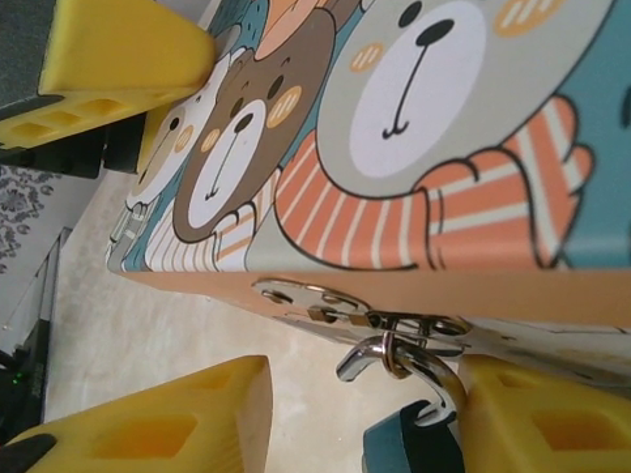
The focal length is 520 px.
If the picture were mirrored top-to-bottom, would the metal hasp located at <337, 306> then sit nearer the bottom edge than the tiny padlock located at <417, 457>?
yes

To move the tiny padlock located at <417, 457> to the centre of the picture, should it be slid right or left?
left

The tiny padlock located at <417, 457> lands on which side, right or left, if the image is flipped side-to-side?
left

